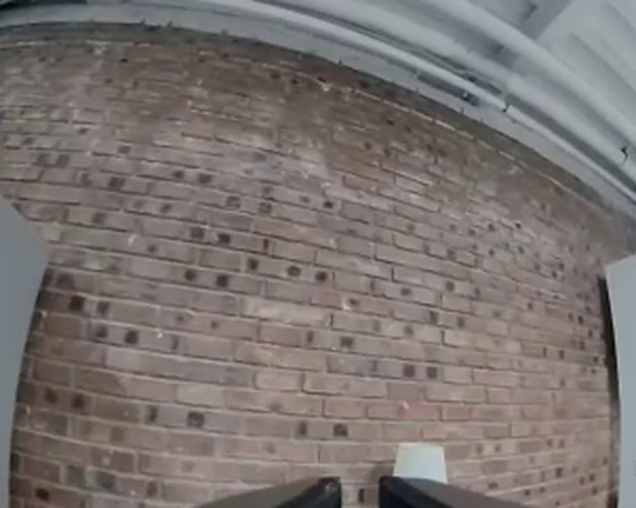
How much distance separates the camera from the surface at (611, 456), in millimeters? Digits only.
890
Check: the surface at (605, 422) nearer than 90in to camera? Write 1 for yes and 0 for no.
1
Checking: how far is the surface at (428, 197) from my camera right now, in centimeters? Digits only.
113.1
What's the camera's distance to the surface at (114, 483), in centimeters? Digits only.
56.3
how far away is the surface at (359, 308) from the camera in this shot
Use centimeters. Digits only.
88.7
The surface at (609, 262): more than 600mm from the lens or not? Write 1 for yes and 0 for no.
1
